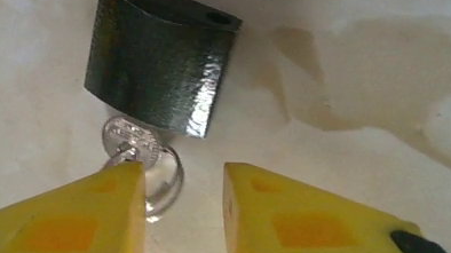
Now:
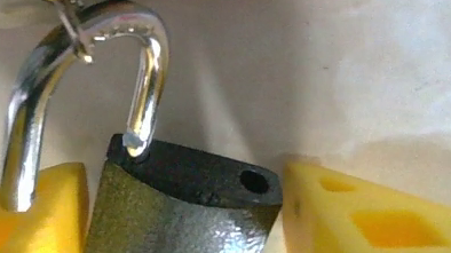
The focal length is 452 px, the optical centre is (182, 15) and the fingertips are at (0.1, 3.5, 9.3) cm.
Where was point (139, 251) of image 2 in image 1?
[122, 66]
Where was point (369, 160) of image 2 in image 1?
[359, 39]
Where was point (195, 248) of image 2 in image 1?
[163, 66]
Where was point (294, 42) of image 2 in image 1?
out of view
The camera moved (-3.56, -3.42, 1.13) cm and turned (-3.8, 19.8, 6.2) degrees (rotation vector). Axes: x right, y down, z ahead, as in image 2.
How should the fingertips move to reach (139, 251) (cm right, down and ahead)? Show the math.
Match in image 1: (122, 66)
Lens distortion: small
With the camera's turn undone = (122, 66) rotated by (3.8, -19.8, -6.2) degrees = (-45, 56)
Parallax in y = 56 - 251 = -195 px
Pixels from centre = 56 - 15 = 41 px
Depth = (focal length * move down - pixels from centre * move ahead) / parallax = (452 * (-3.42) - 41 * 1.13) / (-195) = (-1545.84 - 46.33) / (-195) = -1592.17 / (-195) = 8.2 cm
Right of the camera = (x - centre x) * depth / focal length = (139 - 182) * 8.2 / 452 = -0.8 cm
Down from the camera = (y - centre y) * depth / focal length = (251 - 15) * 8.2 / 452 = 4.3 cm
Offset = (right, down, depth) - fingertips = (-0.8, 4.3, 8.2) - (0.1, 3.5, 9.3) = (-0.9, 0.8, -1.1) cm
Would the fingertips close on that exact spot? yes
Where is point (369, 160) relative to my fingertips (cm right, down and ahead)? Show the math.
Match in image 1: (359, 39)
Lens distortion: small
With the camera's turn undone = (359, 39) rotated by (3.8, -19.8, -6.2) degrees = (195, -2)
Parallax in x = 195 - 369 = -174 px
Pixels from centre = 195 - 182 = 13 px
Depth = (focal length * move right - pixels from centre * move ahead) / parallax = (452 * (-3.56) - 13 * 1.13) / (-174) = (-1609.12 - 14.69) / (-174) = -1623.81 / (-174) = 9.3 cm
Right of the camera = (x - centre x) * depth / focal length = (369 - 182) * 9.3 / 452 = 3.8 cm
Down from the camera = (y - centre y) * depth / focal length = (160 - 15) * 9.3 / 452 = 3.0 cm
Offset = (right, down, depth) - fingertips = (3.8, 3.0, 9.3) - (0.1, 3.5, 9.3) = (3.7, -0.5, 0.0) cm
Would the fingertips close on that exact spot? maybe
